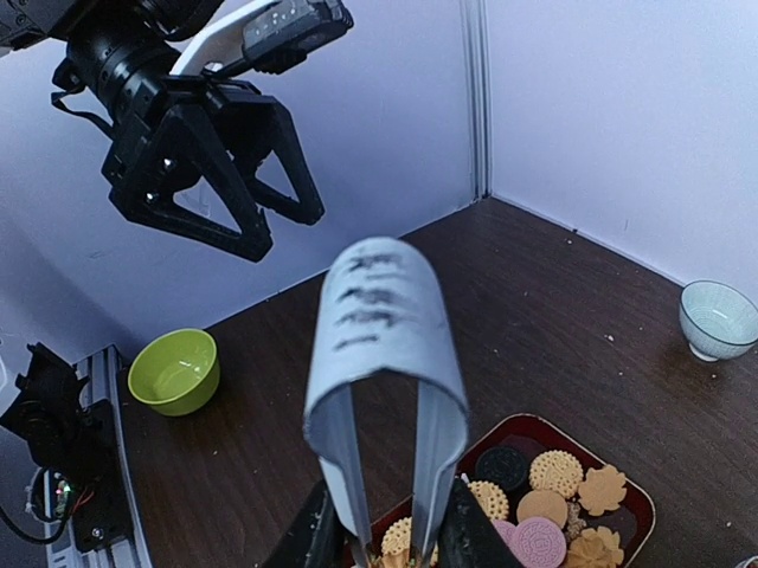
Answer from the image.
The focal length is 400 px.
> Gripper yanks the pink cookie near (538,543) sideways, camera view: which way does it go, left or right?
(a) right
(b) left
(b) left
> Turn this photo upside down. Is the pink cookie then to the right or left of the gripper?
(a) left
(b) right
(a) left
